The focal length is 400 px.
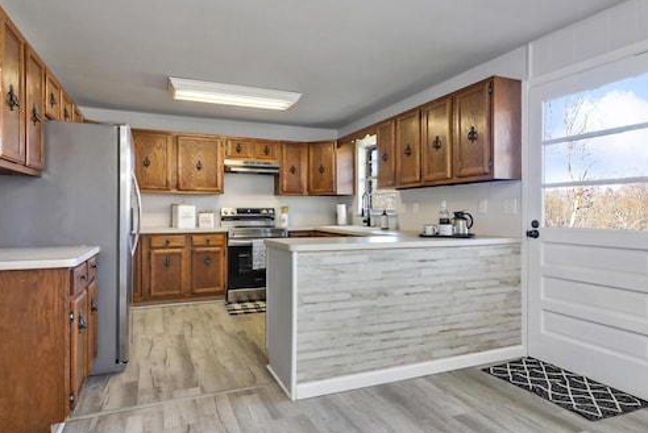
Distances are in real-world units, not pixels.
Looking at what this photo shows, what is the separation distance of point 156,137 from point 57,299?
138 inches

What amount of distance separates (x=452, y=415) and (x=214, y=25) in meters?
2.87

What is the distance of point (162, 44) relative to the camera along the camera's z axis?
3046 millimetres

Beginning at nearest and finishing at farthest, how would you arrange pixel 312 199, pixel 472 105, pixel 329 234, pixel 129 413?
pixel 129 413 < pixel 472 105 < pixel 329 234 < pixel 312 199

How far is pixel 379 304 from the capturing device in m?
2.68

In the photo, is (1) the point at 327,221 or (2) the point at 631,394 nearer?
(2) the point at 631,394

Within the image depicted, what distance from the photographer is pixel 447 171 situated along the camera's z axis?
3.53 meters

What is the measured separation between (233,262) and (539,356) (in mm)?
3451

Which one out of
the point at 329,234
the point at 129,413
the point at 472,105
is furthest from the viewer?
the point at 329,234

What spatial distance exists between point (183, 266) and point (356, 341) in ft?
9.80

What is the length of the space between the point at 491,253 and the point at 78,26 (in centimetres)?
338

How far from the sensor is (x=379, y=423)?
218 centimetres

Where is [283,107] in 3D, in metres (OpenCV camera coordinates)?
(-0.45, -1.22, 4.49)

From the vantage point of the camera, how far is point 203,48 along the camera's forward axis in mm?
3121

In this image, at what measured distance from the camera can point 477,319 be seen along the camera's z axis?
3014 mm

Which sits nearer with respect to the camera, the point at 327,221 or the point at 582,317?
the point at 582,317

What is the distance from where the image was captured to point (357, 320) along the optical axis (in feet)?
8.55

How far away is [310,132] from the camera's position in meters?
6.15

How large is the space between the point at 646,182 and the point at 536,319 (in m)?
1.23

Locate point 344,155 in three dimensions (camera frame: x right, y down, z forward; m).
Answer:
(0.29, -0.87, 5.81)

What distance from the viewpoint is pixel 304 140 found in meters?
6.08

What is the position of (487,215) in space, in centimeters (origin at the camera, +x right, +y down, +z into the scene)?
(142, -1, 352)

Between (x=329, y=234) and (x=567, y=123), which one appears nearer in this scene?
(x=567, y=123)
